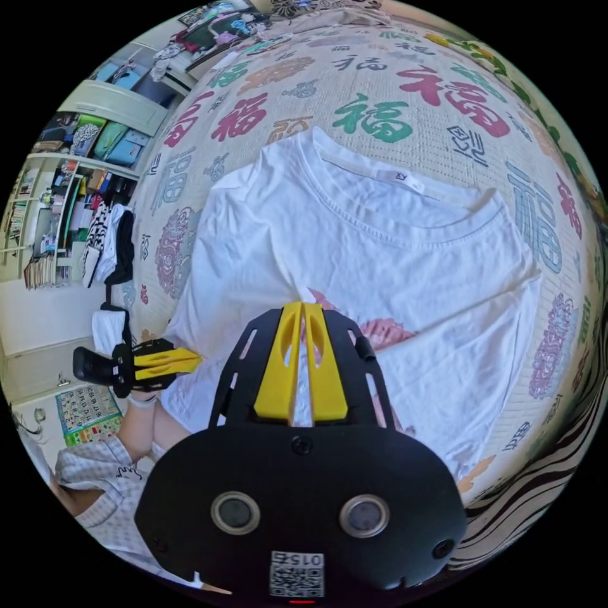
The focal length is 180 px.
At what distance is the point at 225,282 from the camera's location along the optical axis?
0.214 m

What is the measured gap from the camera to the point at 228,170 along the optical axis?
20.6 centimetres

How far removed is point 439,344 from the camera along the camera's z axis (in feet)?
0.455

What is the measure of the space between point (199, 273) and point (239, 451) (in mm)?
244

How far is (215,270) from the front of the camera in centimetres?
21.8

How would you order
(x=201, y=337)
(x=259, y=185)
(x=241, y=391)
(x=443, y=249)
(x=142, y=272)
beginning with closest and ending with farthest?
(x=241, y=391) < (x=443, y=249) < (x=259, y=185) < (x=201, y=337) < (x=142, y=272)

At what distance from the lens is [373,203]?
14.5 cm

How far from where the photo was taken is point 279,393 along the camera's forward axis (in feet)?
0.212

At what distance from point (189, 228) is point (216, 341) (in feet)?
0.604

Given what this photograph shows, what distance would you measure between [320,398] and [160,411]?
0.512 m

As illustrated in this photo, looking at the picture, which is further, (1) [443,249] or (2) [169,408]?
(2) [169,408]

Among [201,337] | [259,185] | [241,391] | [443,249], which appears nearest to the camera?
[241,391]

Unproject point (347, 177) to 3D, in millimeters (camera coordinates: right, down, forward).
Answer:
(46, -131, 149)

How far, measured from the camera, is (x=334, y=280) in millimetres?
167

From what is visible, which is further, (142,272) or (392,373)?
(142,272)

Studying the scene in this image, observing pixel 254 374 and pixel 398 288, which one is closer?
pixel 254 374

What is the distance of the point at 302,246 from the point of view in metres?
0.174

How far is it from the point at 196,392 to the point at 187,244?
256 mm

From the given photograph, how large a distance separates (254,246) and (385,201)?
147 mm

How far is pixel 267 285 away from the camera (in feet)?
0.632

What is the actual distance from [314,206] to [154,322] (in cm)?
38.1

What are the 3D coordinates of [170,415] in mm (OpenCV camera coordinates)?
(-335, 274, 332)

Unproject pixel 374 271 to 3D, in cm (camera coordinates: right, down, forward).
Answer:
(6.6, -3.3, 15.3)
